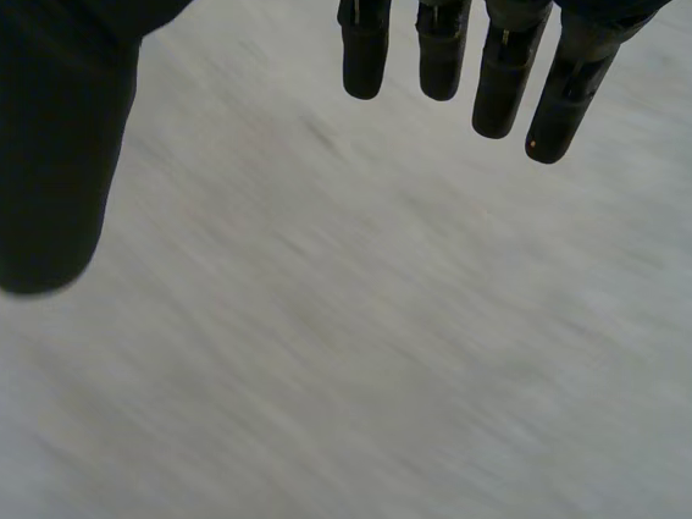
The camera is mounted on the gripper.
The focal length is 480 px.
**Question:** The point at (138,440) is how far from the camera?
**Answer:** 517 millimeters

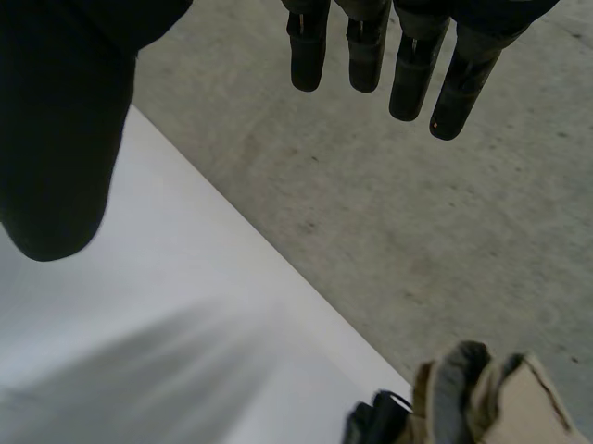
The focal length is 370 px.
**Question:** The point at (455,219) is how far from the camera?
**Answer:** 587 millimeters

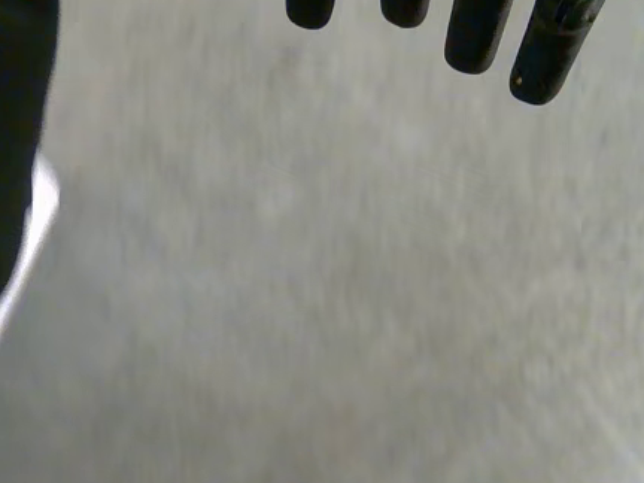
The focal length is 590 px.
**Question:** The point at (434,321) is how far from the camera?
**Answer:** 822 millimeters

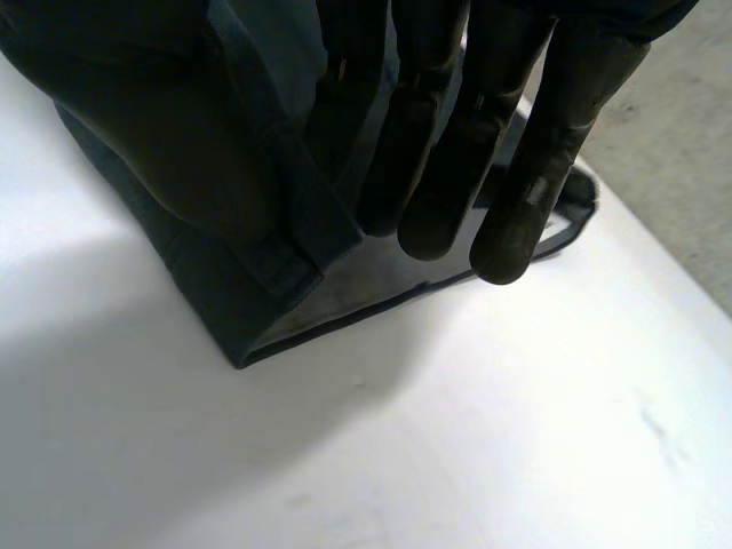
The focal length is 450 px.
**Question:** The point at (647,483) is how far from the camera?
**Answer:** 218 millimeters

